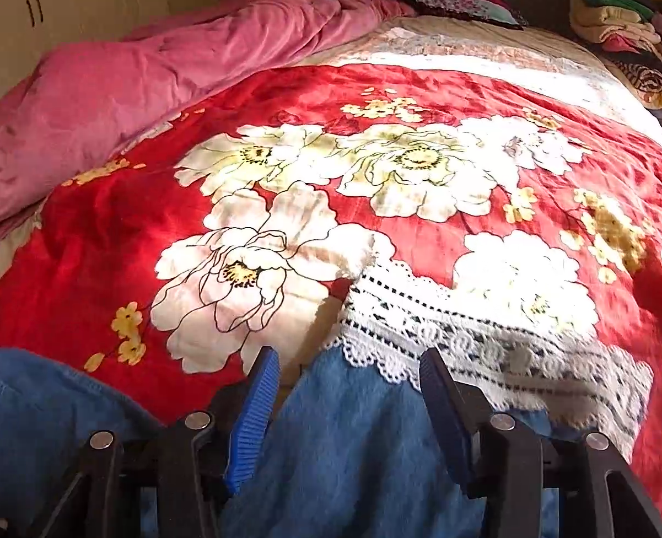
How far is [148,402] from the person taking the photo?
0.18 meters

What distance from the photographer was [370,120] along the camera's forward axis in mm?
357

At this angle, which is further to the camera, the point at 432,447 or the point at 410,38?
the point at 410,38

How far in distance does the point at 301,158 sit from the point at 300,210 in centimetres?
7.6

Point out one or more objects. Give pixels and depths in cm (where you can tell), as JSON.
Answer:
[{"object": "pink duvet", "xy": [93, 113], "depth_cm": 35.9}, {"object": "pants", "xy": [352, 488], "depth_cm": 12.0}, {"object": "lace hem", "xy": [490, 344]}]

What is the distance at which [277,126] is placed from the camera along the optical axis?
355 millimetres

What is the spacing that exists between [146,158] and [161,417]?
33.8 cm

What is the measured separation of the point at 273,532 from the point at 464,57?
2.586 feet

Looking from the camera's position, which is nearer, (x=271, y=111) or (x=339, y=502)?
(x=339, y=502)

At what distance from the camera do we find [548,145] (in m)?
0.31

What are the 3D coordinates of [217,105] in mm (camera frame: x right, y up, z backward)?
(-188, 266, -486)

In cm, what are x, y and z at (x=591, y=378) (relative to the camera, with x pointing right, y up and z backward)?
(13.3, -5.7, -12.9)

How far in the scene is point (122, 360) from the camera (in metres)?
0.20

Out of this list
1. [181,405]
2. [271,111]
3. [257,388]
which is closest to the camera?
[257,388]

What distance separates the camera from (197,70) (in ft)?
1.54

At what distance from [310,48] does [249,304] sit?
69.6cm

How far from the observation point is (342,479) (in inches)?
4.84

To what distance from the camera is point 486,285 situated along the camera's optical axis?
203 millimetres
